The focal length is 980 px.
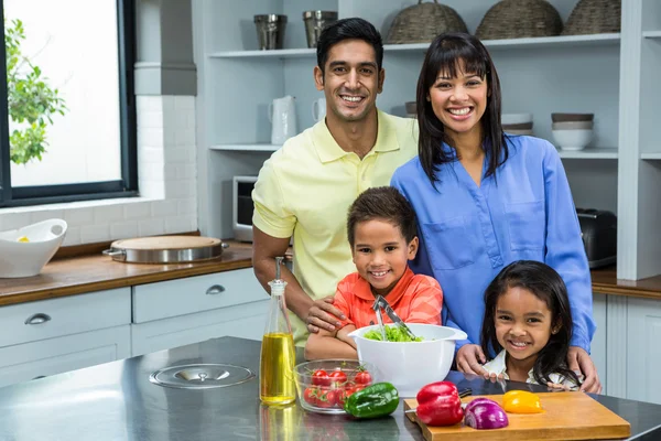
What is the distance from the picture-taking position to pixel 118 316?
150 inches

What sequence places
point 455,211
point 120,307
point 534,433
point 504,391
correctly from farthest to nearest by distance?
point 120,307
point 455,211
point 504,391
point 534,433

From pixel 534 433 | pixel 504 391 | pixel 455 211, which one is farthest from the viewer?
pixel 455 211

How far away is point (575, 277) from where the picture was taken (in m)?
2.38

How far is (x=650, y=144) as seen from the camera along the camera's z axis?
3637mm

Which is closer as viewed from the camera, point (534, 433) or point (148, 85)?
point (534, 433)

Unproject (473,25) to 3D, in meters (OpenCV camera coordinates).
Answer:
(0.64, -0.87, 4.42)

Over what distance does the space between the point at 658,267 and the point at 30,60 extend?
280 centimetres

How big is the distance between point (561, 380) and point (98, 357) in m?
2.09

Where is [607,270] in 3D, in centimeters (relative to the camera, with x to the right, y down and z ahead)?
(107, 19, 382)

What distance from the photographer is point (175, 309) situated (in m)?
4.04

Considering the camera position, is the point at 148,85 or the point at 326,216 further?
the point at 148,85

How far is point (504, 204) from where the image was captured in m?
2.37

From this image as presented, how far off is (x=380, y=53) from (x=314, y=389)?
117cm

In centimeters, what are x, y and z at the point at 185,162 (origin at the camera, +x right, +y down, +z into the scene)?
(-71, -28, 485)

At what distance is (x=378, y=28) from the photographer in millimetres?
4312

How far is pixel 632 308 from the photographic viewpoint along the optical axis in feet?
11.7

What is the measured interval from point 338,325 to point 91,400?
1.92 feet

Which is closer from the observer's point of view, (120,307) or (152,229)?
(120,307)

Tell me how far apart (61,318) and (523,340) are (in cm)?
195

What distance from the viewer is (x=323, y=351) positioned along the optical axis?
2248 mm

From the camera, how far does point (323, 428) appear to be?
1792 millimetres

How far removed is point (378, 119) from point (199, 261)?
1.66 m
